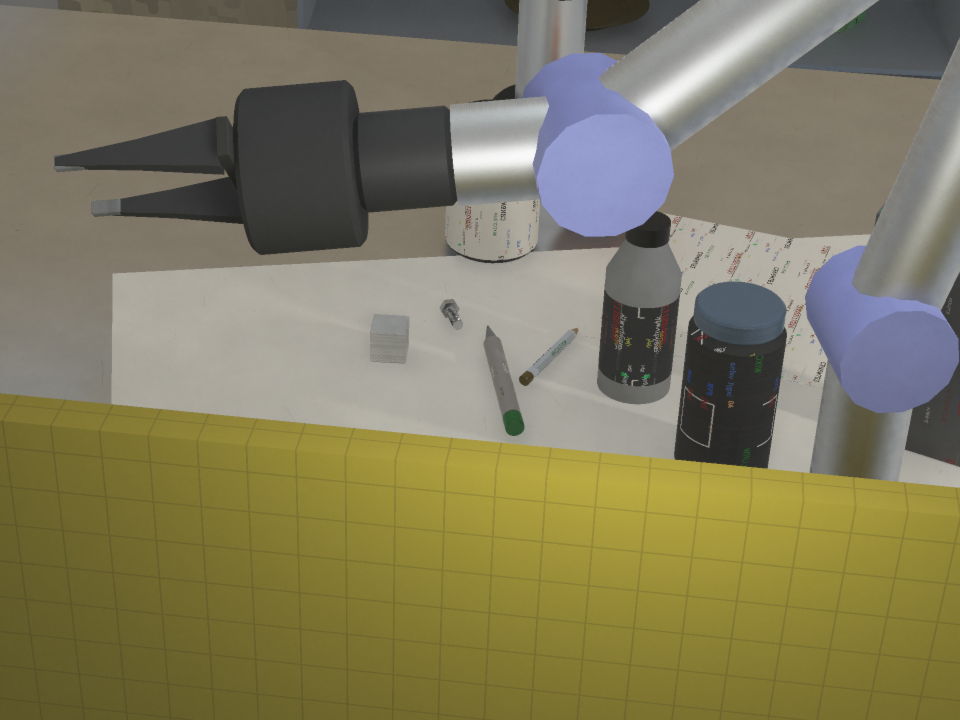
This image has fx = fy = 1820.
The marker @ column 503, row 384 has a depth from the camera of 1.26 m.
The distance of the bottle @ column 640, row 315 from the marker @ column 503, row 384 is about 0.11 m.
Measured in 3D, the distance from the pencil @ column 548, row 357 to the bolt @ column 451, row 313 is 0.09 m.
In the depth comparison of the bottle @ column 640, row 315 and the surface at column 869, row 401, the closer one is the surface at column 869, row 401.
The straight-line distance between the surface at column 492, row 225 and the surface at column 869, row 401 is 0.46 m.
